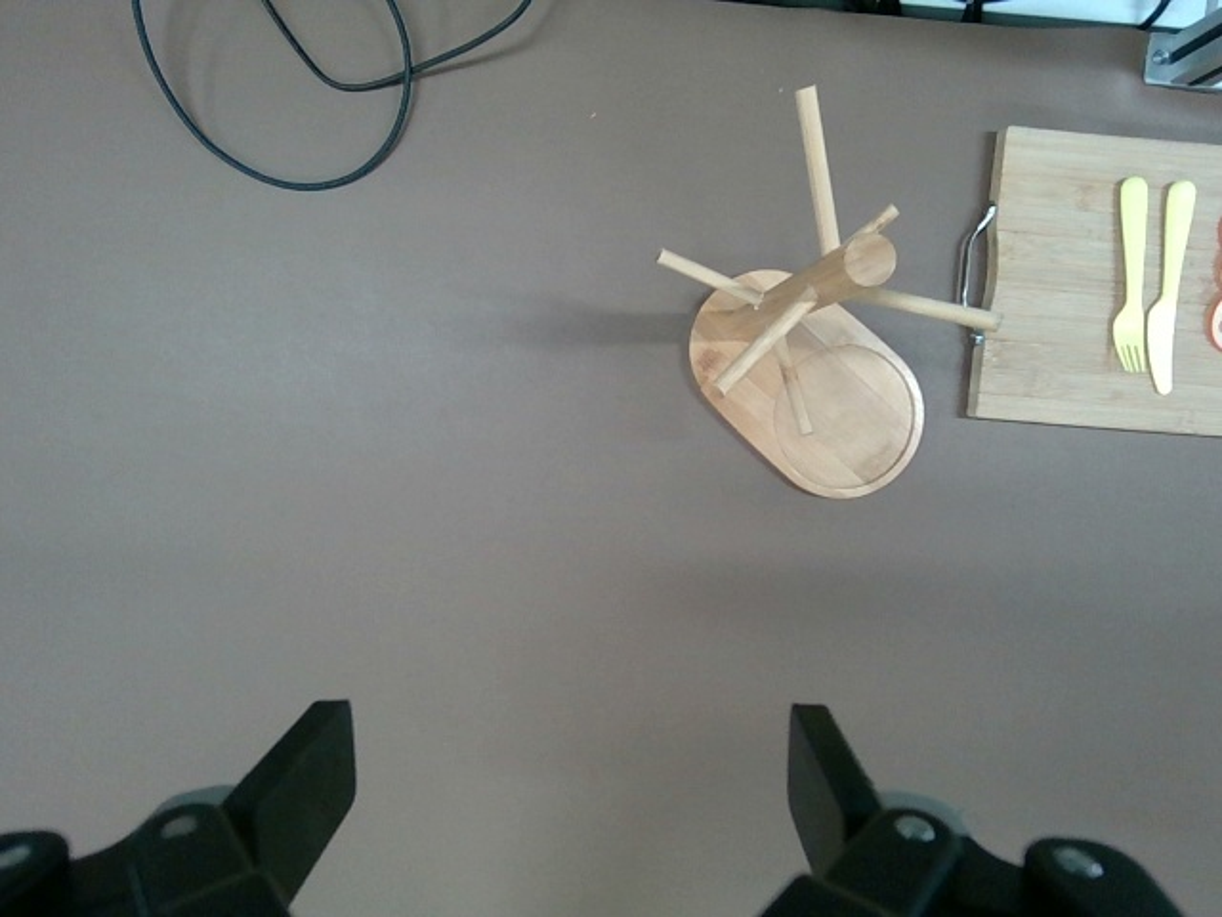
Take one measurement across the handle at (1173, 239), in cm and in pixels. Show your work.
Actual size ≈ 9.4 cm
Endpoints: (1164, 297), (1184, 182)
Size in the image = √((1184 - 1164)² + (297 - 182)²) = 117 px
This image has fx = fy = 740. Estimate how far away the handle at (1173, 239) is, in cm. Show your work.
Distance = focal length · actual size / size in the image = 740 · 9.4 / 117 = 59.5 cm
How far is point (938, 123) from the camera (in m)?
0.613
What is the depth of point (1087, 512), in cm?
64.7
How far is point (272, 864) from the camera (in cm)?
11.8
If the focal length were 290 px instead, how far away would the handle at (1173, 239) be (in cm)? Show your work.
Distance = focal length · actual size / size in the image = 290 · 9.4 / 117 = 23.3 cm
